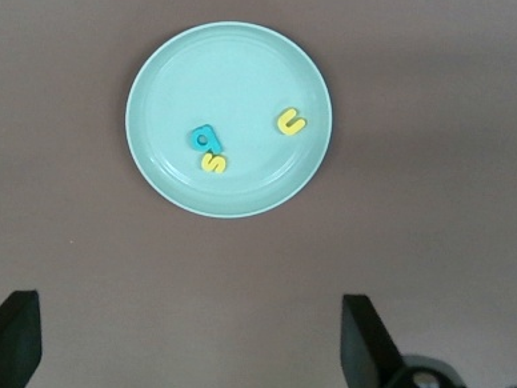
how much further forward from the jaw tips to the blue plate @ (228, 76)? 0.349 meters
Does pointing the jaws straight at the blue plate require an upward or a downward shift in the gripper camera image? up
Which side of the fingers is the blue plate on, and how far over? 0.013 meters right
